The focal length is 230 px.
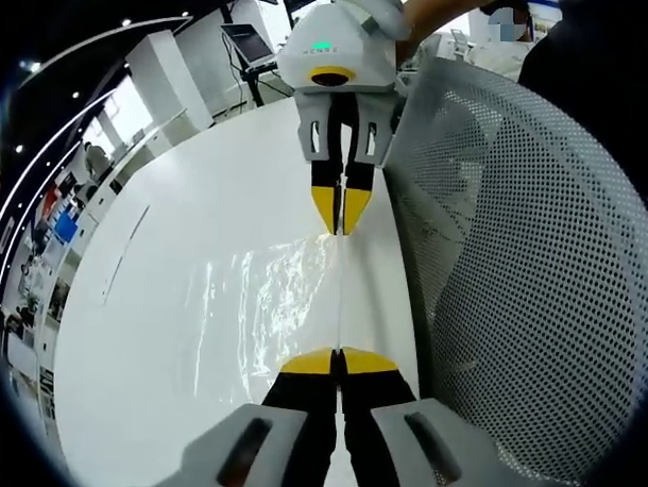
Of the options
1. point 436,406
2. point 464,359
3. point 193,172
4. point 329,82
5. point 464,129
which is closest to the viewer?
point 436,406

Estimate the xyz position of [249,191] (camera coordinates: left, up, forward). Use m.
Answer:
(0.123, 0.084, 0.347)

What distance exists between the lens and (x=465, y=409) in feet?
0.36

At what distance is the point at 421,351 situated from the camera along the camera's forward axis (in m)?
0.17

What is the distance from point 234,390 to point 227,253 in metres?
0.17

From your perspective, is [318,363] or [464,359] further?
[464,359]

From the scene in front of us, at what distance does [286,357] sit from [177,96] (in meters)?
4.53

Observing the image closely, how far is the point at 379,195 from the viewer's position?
0.27 metres

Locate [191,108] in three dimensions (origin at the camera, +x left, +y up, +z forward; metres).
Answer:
(2.503, 2.501, 3.111)

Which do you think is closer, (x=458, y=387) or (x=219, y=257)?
(x=458, y=387)

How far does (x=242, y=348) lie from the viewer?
7.66 inches

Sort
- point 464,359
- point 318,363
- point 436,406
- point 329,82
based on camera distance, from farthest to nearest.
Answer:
point 464,359 > point 329,82 > point 318,363 > point 436,406

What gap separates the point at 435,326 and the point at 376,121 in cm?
18.2

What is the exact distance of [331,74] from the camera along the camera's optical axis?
10.1 centimetres

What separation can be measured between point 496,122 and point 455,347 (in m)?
0.18

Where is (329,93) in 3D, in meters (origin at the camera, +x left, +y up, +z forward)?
(-0.003, 0.118, 0.148)

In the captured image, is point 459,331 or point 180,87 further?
point 180,87

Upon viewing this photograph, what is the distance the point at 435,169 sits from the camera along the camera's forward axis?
0.649ft

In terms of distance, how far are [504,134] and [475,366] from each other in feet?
0.57

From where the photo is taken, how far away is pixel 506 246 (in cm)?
11.6

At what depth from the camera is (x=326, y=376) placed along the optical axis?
7.9 cm

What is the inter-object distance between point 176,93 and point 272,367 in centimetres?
454.0

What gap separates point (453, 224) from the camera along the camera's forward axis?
175mm
